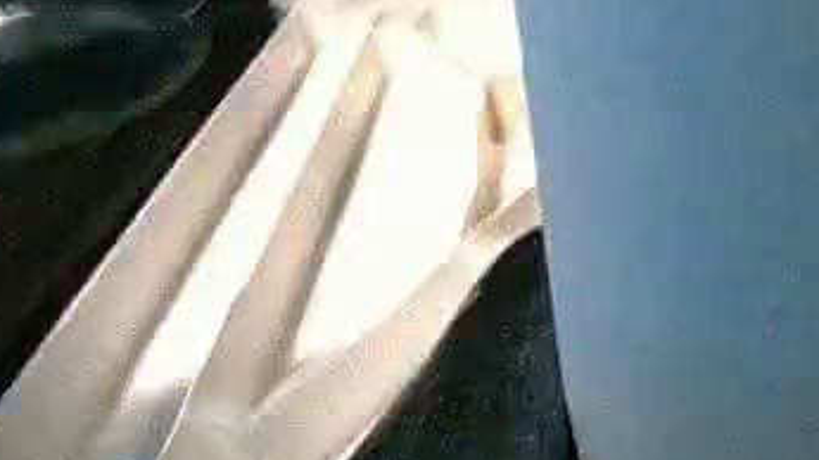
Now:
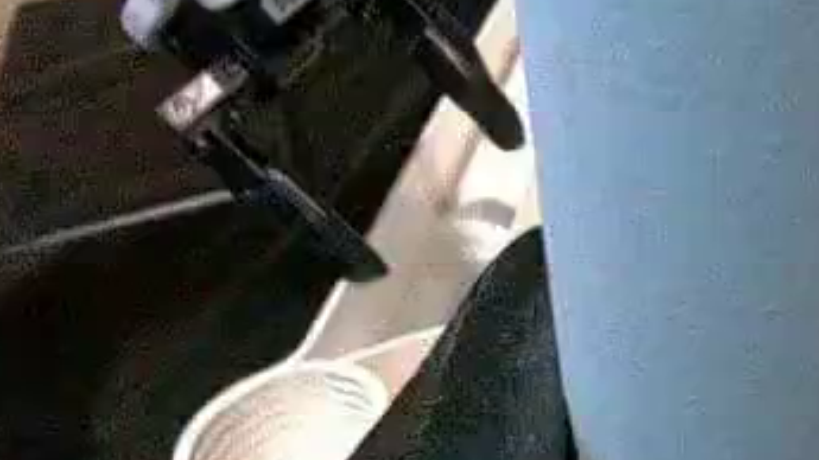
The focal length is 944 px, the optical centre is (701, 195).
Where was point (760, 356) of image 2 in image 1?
moved
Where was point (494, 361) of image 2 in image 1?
on the gripper
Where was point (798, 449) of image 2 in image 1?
moved
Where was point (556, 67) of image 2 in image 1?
on the gripper
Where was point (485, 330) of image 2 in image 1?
on the gripper
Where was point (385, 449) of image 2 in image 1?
on the gripper
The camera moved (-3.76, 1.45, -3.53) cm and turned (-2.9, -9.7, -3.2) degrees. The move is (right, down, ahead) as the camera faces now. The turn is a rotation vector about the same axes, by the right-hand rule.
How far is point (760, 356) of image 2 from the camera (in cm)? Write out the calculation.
Match in image 1: it moved, so can't triangulate
Depth ~ 5.8 cm
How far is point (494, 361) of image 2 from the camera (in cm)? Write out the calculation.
Match in image 1: it moves with the camera, so can't triangulate
Depth ~ 7.1 cm
